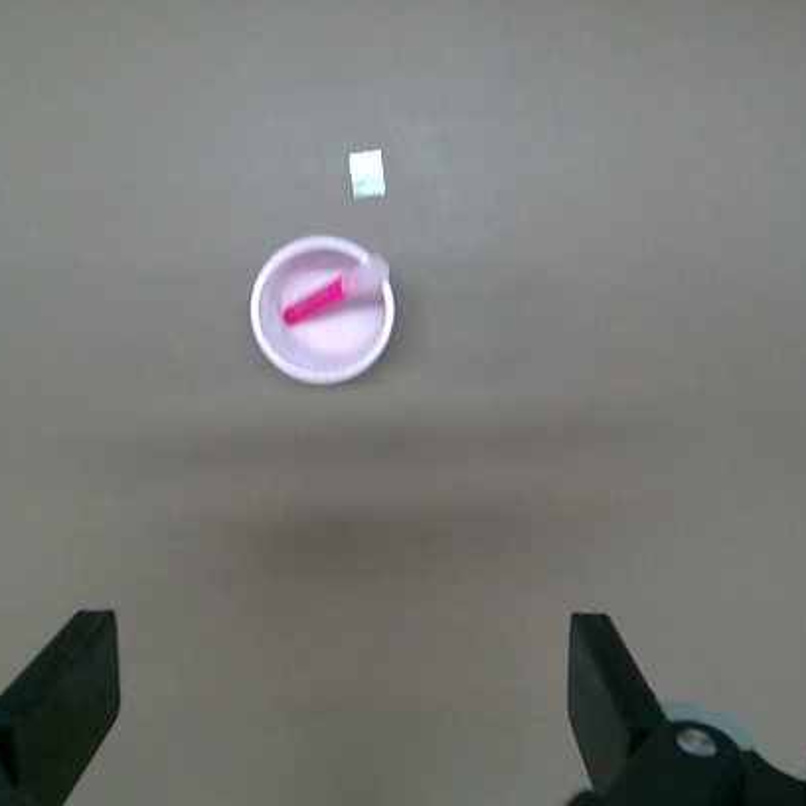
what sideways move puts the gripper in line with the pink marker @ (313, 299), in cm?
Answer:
4.7 cm to the left, approximately.
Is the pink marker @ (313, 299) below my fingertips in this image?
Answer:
No.
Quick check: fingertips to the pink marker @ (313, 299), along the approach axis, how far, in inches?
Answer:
Close to 14.8 in.
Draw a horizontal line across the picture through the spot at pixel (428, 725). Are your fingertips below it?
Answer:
No.
